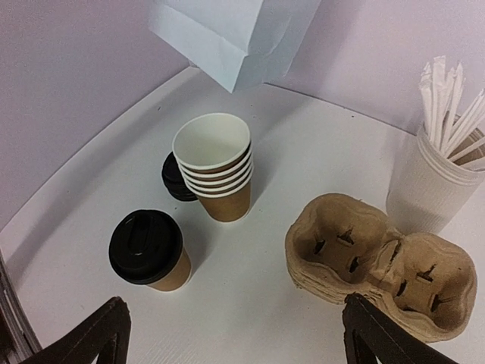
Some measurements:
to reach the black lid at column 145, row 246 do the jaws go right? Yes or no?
No.
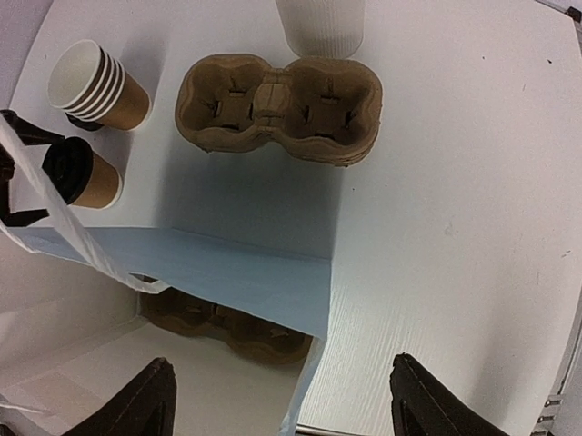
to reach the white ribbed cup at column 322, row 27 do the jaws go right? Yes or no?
Yes.
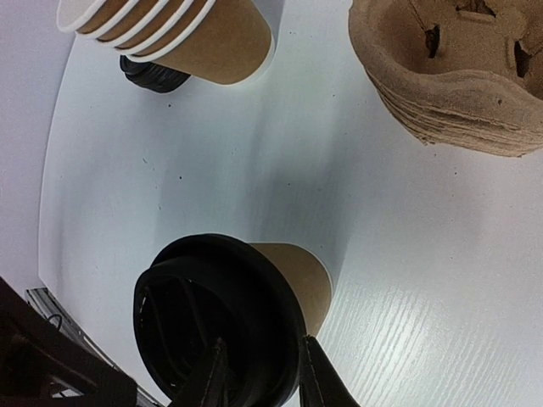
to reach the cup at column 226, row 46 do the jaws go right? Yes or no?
No.
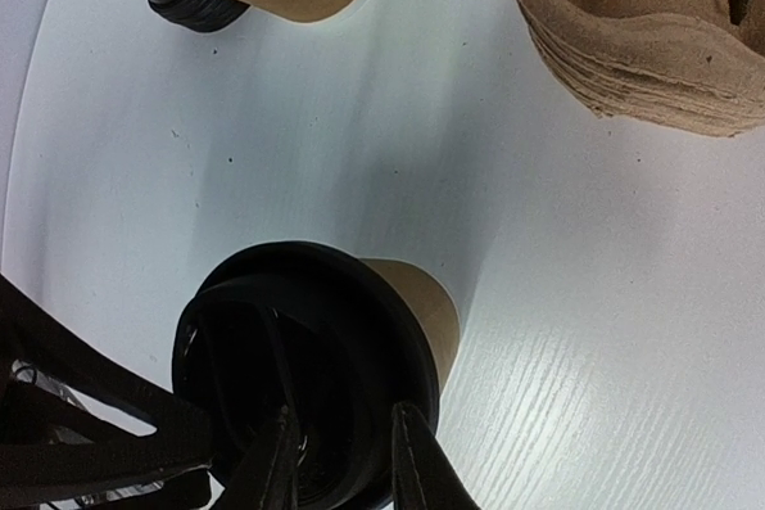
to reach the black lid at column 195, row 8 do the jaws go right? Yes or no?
No.
